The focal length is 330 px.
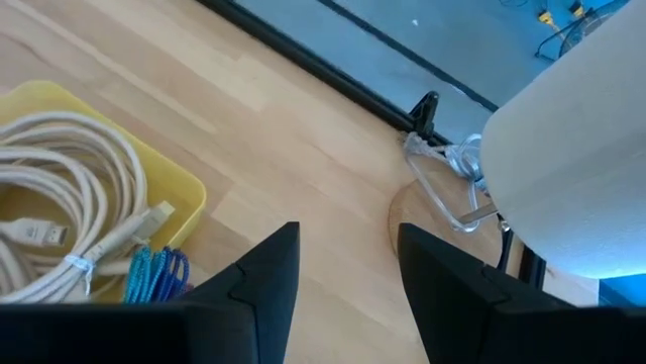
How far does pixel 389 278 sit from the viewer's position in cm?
37.7

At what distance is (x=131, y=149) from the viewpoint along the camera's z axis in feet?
0.941

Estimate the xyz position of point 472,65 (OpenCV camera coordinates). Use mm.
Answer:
(903, -682, 1937)

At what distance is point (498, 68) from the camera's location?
199.4 cm

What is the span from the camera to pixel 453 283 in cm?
7.1

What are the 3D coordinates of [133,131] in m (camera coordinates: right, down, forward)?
(-0.206, -0.053, 0.358)

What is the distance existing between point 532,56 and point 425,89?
100.2cm

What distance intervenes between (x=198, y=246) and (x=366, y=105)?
28.4cm

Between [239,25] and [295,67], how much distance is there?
0.315 ft

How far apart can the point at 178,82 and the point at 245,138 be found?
107 millimetres

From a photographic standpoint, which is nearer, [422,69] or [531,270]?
[531,270]

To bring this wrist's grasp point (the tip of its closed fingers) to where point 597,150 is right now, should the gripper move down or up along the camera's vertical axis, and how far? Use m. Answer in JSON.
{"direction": "up", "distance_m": 0.035}

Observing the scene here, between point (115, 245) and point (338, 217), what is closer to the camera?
point (115, 245)

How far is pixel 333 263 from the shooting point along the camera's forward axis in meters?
0.366

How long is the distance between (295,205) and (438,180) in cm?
18.0

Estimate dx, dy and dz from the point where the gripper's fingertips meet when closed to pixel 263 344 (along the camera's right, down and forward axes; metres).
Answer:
(-0.022, 0.014, -0.045)

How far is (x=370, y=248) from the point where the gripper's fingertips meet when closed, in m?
0.287

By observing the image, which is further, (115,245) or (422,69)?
(422,69)

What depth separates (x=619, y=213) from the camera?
17.7 cm

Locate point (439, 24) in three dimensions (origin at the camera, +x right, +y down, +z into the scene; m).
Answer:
(0.725, -0.950, 1.994)

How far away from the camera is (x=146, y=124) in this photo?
0.365m

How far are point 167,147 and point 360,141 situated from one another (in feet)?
0.780

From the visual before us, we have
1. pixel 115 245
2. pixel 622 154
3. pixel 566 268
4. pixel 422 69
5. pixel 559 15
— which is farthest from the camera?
pixel 559 15

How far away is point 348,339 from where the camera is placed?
0.339 m

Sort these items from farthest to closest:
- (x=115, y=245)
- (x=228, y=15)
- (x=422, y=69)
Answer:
(x=422, y=69) → (x=228, y=15) → (x=115, y=245)

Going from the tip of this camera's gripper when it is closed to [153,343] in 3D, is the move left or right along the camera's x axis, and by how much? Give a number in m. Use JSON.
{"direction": "left", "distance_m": 0.028}

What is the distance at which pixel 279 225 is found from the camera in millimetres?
364
